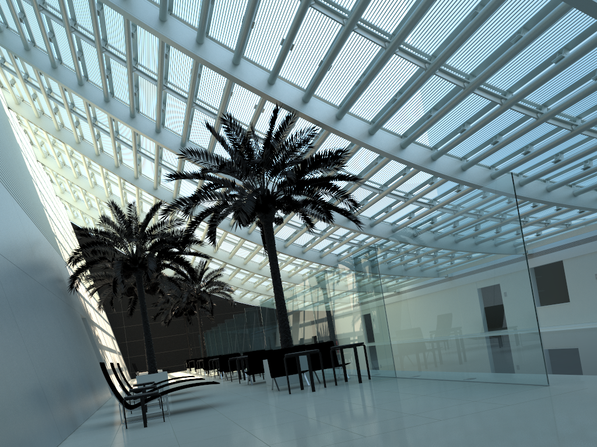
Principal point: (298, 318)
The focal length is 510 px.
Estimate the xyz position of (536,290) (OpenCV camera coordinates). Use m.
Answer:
(10.45, -1.22, 22.30)

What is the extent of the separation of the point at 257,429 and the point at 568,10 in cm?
834

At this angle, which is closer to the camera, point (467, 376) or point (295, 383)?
point (467, 376)

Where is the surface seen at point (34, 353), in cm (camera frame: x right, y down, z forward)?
(-429, 58, 824)

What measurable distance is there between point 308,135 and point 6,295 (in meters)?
7.61

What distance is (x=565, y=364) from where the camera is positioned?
8.35m

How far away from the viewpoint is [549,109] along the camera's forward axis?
1141cm

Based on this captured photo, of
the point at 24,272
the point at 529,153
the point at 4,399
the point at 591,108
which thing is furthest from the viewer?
the point at 529,153

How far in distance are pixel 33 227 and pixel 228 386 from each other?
23.8 feet

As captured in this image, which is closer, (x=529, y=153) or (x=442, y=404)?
(x=442, y=404)

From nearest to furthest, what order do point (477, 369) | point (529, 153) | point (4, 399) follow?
point (4, 399), point (477, 369), point (529, 153)

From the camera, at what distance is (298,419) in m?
6.46

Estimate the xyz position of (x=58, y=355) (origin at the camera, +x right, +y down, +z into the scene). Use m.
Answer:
(-4.93, 0.78, 10.42)

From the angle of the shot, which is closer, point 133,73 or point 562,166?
point 562,166

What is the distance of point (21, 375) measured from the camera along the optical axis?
6924 mm

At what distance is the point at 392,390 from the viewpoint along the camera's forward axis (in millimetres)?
7958

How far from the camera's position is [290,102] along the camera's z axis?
1282 centimetres

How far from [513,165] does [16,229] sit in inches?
487

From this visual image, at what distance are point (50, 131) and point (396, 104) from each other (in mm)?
17410

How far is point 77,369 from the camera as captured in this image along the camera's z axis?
1250cm

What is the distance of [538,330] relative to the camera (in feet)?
20.2

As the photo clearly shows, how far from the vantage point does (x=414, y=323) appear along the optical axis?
8943 mm

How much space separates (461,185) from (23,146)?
18665 mm
